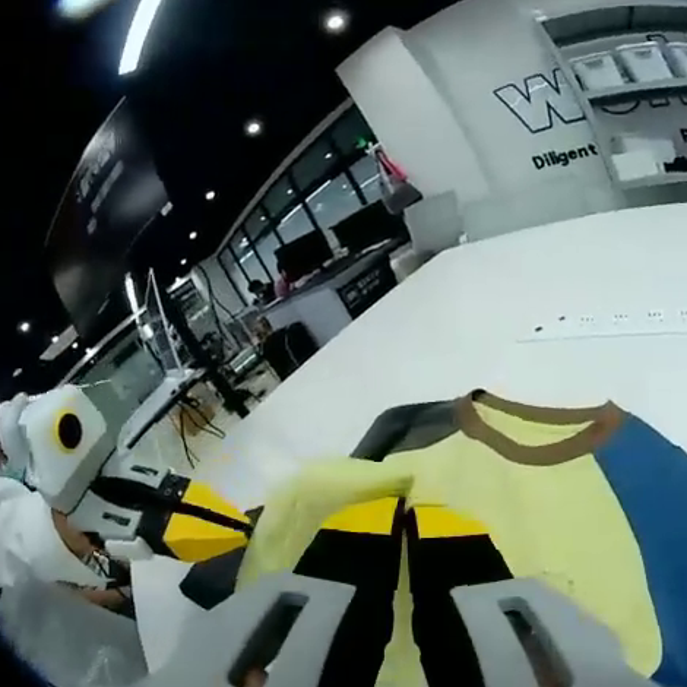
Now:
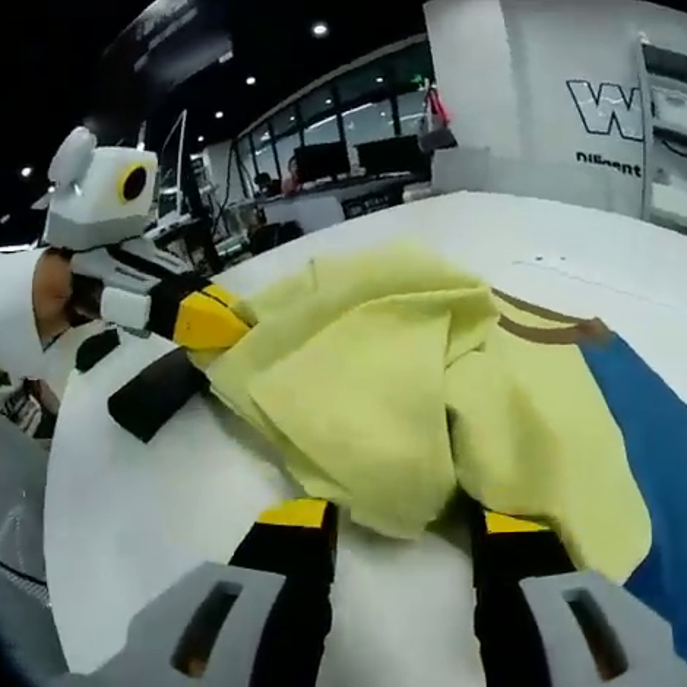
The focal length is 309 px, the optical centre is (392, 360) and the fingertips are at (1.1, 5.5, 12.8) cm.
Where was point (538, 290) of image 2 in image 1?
[545, 380]
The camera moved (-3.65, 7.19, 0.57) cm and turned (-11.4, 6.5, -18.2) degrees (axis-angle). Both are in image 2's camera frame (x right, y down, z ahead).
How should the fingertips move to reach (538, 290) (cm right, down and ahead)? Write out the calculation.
Same point in image 1: (545, 380)
Lens distortion: too large to triangulate
Depth by eye: about 27.0 cm
Right of the camera: about 14.1 cm
Down from the camera: about -6.8 cm
From the fingertips = (right, down, depth) - fingertips = (14.1, -6.8, 27.0) - (1.1, 5.5, 12.8) = (13.0, -12.3, 14.2) cm
If I closed now, would that point be between the fingertips? no
